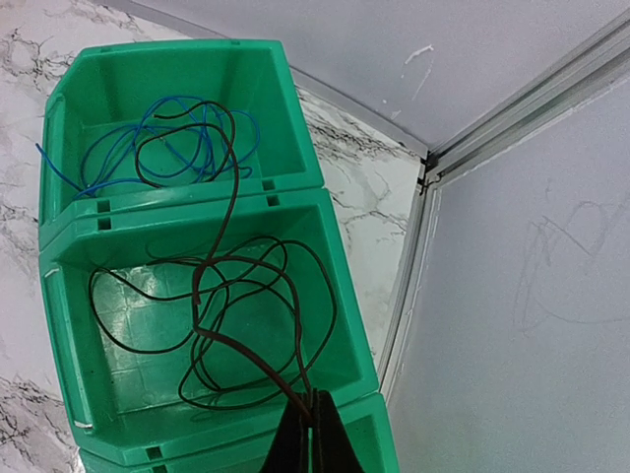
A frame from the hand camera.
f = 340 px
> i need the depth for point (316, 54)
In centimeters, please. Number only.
31.4
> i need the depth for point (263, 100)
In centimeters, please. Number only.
23.8
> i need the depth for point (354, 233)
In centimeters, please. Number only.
29.0
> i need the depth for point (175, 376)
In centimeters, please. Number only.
20.3
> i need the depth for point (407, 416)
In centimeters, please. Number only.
27.7
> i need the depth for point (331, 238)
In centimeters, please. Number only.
18.8
